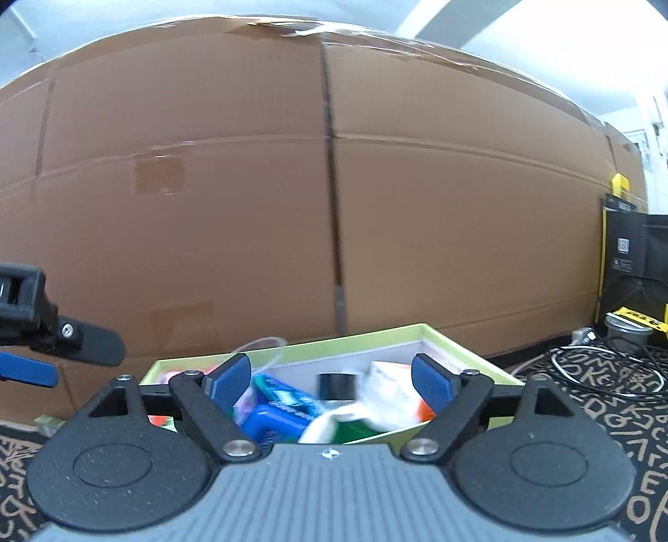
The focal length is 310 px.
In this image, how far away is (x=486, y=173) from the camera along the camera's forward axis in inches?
17.51

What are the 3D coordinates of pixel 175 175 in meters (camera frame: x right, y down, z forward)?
(-0.185, -0.124, 0.302)

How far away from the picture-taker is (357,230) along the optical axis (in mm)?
397

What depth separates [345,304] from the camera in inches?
15.81

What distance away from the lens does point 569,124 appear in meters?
0.48

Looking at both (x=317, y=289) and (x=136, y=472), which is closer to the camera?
(x=136, y=472)

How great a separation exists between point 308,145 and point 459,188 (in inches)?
9.50

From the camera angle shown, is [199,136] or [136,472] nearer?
[136,472]

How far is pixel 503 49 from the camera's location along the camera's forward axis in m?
1.26

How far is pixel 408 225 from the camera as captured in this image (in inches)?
16.64

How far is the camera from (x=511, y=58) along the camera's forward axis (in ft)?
4.21

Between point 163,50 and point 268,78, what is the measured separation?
150 millimetres

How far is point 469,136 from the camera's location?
41.9 centimetres

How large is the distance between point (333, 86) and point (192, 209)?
0.24m

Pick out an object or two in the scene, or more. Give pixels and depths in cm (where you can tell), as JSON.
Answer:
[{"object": "tall cardboard wall", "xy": [334, 188], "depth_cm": 37.7}, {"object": "box", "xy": [376, 334]}]

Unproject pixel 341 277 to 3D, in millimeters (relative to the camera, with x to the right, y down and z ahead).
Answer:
(4, -10, 395)

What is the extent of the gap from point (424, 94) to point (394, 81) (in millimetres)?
51

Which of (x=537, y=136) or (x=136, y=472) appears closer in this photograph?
(x=136, y=472)
